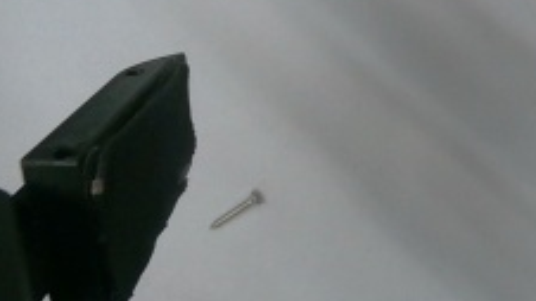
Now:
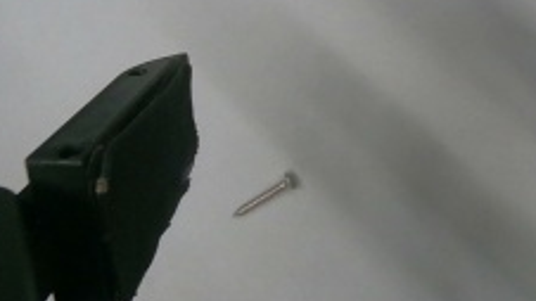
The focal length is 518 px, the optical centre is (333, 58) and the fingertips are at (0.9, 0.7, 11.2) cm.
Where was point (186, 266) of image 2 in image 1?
[167, 275]
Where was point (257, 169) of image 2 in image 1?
[230, 186]
